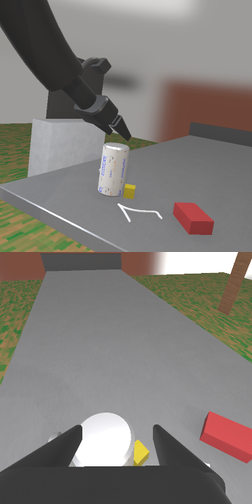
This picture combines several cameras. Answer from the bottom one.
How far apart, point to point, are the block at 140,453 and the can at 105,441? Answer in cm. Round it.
11
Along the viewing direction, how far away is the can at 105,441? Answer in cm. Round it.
17
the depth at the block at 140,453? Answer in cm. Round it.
26
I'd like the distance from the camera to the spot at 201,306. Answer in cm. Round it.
247
